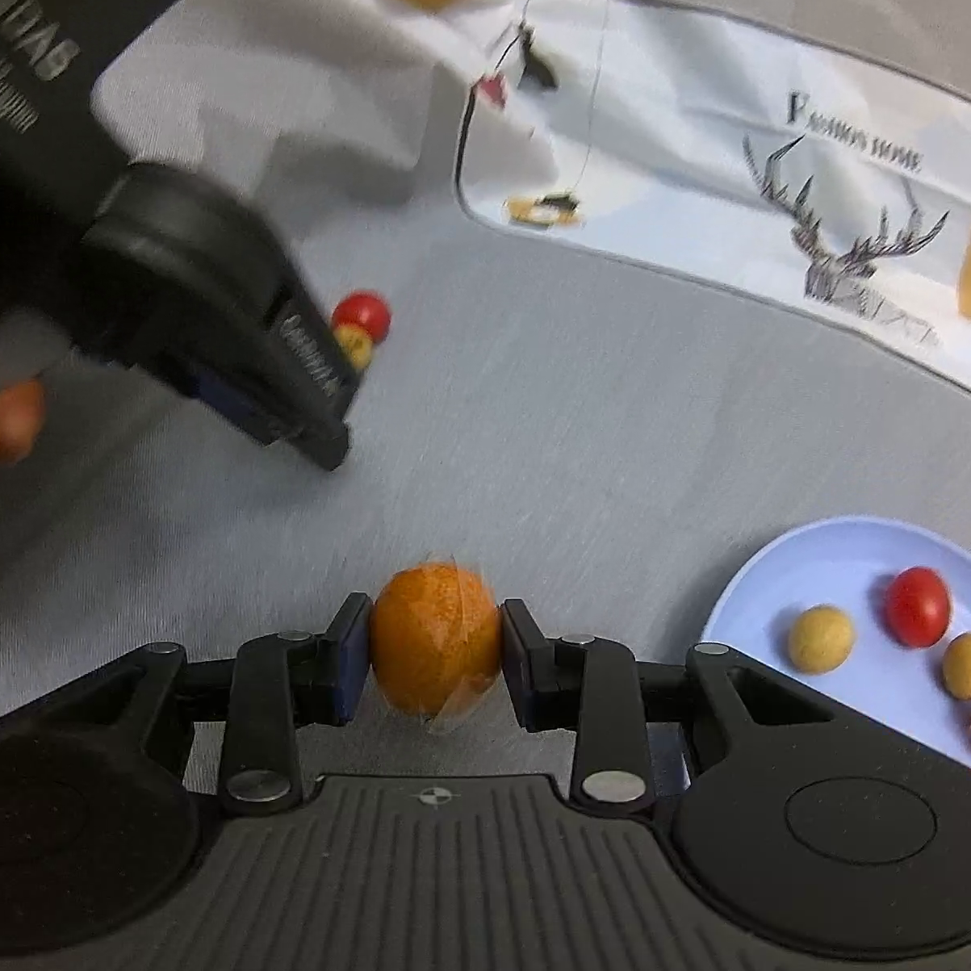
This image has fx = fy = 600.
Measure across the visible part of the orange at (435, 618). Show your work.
Actual size: about 3.5 cm
Edges: (435, 562), (435, 720)
Size in the image = 720 - 562 = 158 px
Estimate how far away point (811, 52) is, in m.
0.325
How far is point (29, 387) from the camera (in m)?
0.110
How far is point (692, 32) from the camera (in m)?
0.362
